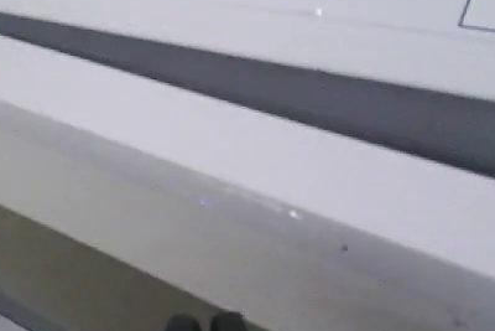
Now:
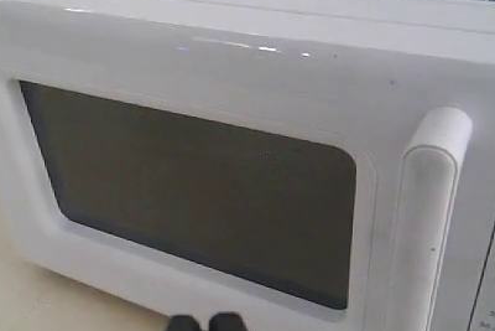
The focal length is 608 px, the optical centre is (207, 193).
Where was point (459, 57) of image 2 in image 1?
out of view
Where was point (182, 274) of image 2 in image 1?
out of view
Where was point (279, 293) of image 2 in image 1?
out of view
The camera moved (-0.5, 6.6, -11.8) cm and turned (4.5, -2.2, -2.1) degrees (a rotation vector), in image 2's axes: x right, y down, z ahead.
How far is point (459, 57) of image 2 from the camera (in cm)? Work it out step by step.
Same point in image 1: out of view, so can't triangulate
Estimated depth ≈ 23.9 cm
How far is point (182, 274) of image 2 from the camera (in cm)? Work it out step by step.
Same point in image 1: out of view, so can't triangulate
Estimated depth ≈ 41.3 cm
